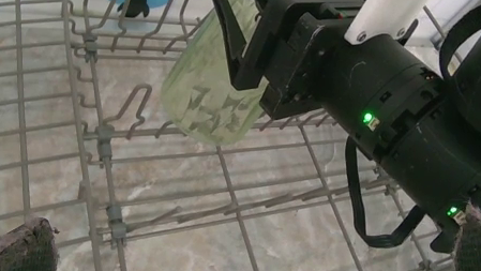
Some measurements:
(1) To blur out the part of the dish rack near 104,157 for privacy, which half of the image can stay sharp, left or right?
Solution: Right.
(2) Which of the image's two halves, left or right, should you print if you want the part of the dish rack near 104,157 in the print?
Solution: Left.
